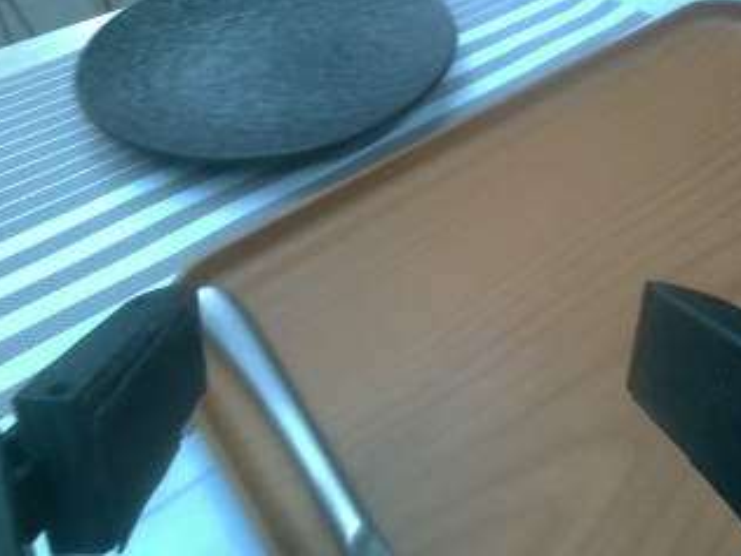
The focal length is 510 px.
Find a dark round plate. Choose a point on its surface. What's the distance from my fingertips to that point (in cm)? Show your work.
Where the fingertips would meet: pixel (409, 308), depth ≈ 11.4 cm
Dark round plate: pixel (226, 76), depth ≈ 27.6 cm
Ahead = object depth − fingertip depth = 27.6 − 11.4 = 16.2 cm
Right of the fingertips ≈ -8.6 cm
Down from the fingertips ≈ -11.6 cm
Distance = √(ahead² + right² + down²) = √(16.2² + (-8.6)² + (-11.6)²) = 21.7 cm
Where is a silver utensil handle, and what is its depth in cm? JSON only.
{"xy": [233, 334], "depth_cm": 18.5}
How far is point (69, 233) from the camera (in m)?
0.23
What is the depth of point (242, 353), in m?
0.18
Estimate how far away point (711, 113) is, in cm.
25.8
